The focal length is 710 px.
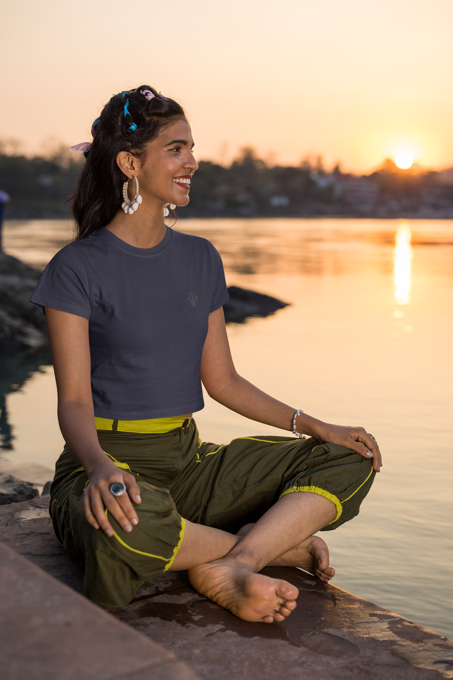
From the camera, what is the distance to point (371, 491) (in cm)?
335

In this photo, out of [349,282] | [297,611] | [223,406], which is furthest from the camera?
[349,282]

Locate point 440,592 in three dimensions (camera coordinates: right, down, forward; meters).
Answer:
(0.75, 0.89, 2.50)

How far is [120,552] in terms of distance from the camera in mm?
1527

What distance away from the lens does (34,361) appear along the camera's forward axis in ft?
21.0

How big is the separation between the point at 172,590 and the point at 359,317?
23.3ft

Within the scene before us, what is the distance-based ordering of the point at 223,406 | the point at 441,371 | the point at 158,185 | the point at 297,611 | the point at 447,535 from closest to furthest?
1. the point at 297,611
2. the point at 158,185
3. the point at 447,535
4. the point at 223,406
5. the point at 441,371

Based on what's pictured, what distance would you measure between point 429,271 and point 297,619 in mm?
13844

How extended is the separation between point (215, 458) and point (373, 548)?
1.10 metres

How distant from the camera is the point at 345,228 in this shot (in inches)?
1849

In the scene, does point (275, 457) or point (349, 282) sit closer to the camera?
point (275, 457)

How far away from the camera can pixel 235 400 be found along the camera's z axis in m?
2.21

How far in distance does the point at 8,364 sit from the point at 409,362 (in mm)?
3488

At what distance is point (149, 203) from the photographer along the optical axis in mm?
2074

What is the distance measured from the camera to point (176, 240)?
6.98 feet

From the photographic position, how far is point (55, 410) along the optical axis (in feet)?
15.8

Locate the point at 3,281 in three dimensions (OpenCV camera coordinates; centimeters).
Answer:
(-238, -63, 755)

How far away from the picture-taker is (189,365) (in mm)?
2031

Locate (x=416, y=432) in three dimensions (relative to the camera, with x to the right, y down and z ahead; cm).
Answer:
(111, 54, 414)

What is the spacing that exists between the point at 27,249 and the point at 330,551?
1777 centimetres

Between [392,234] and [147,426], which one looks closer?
[147,426]

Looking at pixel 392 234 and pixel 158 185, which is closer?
pixel 158 185

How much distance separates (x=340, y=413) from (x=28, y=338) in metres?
3.76
